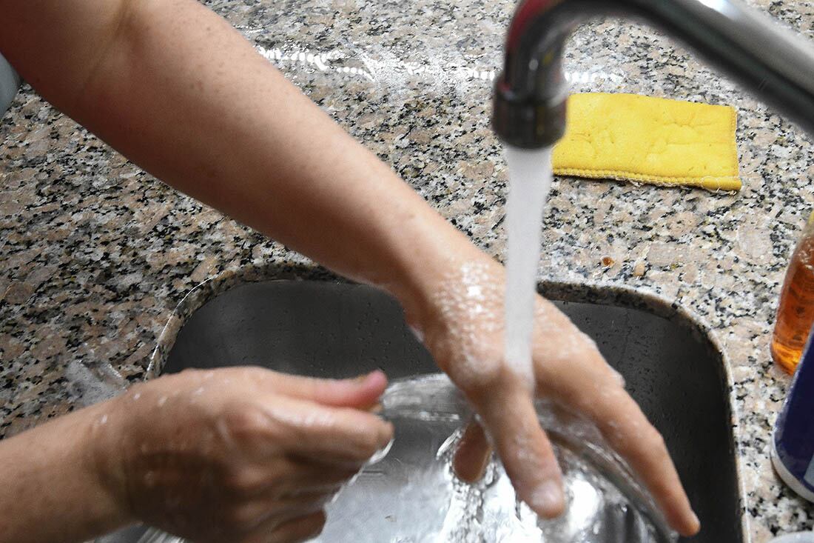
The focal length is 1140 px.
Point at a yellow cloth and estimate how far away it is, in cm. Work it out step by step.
Position in the image: (650, 142)
Endpoints: (567, 134), (735, 150)
Span in pixels = √((735 - 567)² + (150 - 134)²) = 169 px
Actual span ≈ 11.5 cm
Distance from the camera = focal length × actual span / span in pixels = 1140 × 11.5 / 169 = 77.6 cm
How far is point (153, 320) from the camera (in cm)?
69.6
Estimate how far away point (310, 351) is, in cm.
77.4
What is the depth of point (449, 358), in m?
0.591
